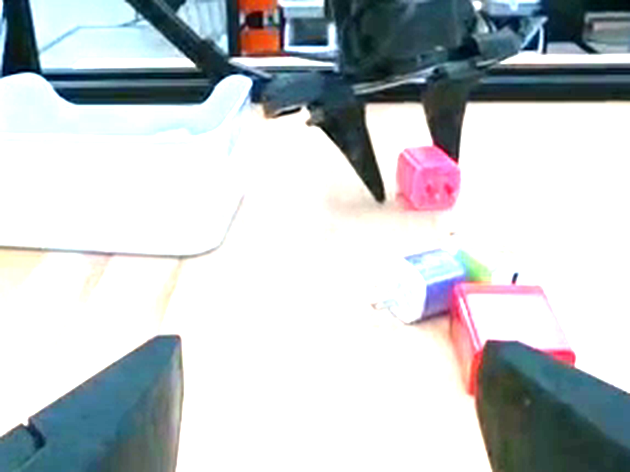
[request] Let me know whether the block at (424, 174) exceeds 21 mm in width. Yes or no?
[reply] Yes.
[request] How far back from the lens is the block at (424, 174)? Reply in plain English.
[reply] The camera depth at the block at (424, 174) is 499 mm.
